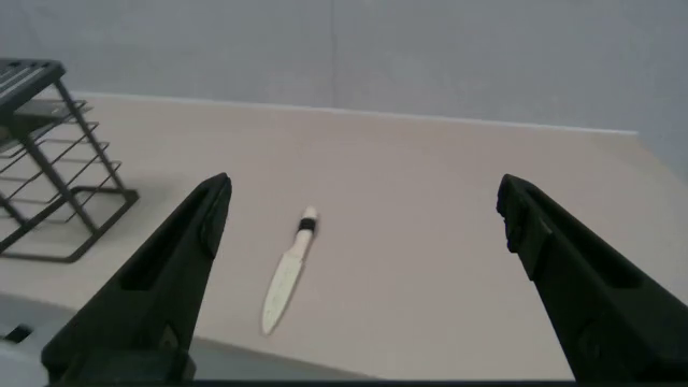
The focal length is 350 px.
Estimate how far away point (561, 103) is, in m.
0.71
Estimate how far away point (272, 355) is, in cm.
36.2
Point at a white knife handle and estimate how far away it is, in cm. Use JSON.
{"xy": [309, 219], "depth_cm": 48.6}
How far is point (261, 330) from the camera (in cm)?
38.2
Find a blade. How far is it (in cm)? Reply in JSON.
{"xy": [287, 272], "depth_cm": 43.1}
